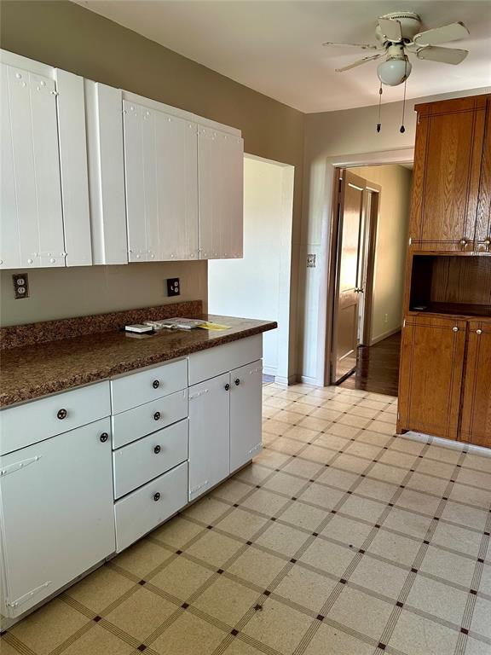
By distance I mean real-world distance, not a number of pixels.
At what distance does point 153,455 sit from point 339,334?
121 inches

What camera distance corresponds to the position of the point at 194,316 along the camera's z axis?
10.2ft

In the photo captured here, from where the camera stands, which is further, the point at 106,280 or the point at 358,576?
the point at 106,280

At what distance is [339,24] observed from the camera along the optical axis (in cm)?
250

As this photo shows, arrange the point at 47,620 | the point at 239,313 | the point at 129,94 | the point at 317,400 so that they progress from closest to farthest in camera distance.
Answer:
the point at 47,620 < the point at 129,94 < the point at 317,400 < the point at 239,313

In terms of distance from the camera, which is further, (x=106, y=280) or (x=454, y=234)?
(x=454, y=234)

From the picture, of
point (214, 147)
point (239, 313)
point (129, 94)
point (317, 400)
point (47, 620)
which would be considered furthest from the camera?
point (239, 313)

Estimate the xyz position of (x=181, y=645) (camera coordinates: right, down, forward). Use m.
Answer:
(-0.23, 1.13, 1.66)

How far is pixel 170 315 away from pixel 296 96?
7.15 ft

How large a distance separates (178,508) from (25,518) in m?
0.88

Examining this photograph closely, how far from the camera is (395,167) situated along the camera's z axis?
6461 mm

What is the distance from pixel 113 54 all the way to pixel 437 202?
219 centimetres

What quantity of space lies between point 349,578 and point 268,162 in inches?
129

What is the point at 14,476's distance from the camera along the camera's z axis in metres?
1.57

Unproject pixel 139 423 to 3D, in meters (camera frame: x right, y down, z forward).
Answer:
(-0.47, 0.42, 2.04)

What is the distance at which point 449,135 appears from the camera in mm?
3027

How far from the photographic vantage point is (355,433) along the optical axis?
11.5ft

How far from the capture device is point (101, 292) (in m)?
2.53

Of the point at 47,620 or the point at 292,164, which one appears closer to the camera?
the point at 47,620

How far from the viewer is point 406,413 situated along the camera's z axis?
11.3 ft

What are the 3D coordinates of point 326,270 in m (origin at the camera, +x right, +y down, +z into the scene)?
(0.78, -0.54, 4.43)

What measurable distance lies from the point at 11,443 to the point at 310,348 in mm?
3417

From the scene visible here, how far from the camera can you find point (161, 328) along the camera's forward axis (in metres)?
2.61
